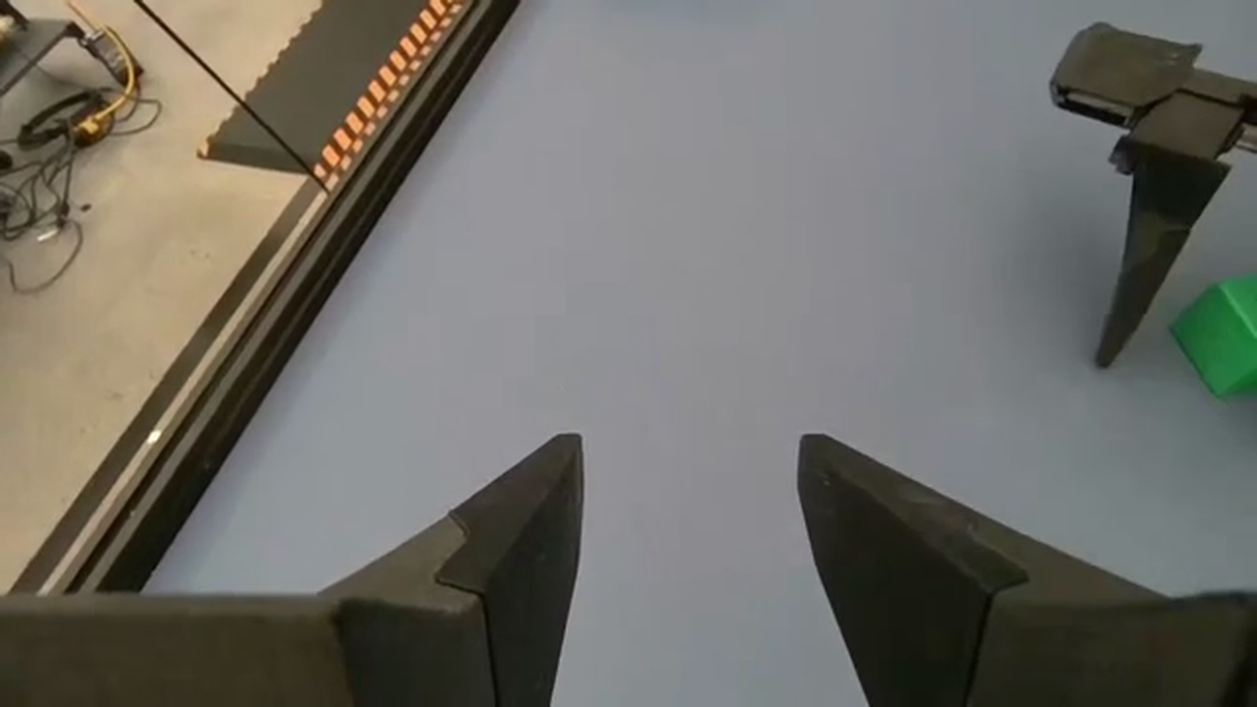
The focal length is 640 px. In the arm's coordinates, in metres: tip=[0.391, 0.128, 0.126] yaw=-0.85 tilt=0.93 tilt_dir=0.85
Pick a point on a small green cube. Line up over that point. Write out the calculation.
Small green cube: pixel (1214, 326)
Spot straight below the gripper: (729, 614)
Offset right in the picture ≈ 0.173 m
Offset up in the picture ≈ 0.083 m
Picture right, in the arm's axes = (cos(yaw), sin(yaw)) = (cos(-0.85), sin(-0.85)) = (0.660, -0.751)
Picture up, in the arm's axes = (-sin(yaw), cos(yaw)) = (0.751, 0.660)
Move = offset right × picture right + offset up × picture up = 0.173 × (0.660, -0.751) + 0.083 × (0.751, 0.660) = (0.177, -0.075) m
Target = tip + move = (0.391, 0.128) + (0.177, -0.075) = (0.568, 0.053) m
Length of the move = √(0.177² + (-0.075)²) = 0.192 m
Lined up before moving (within 0.02 m)? 0.192 ≥ 0.02, so no
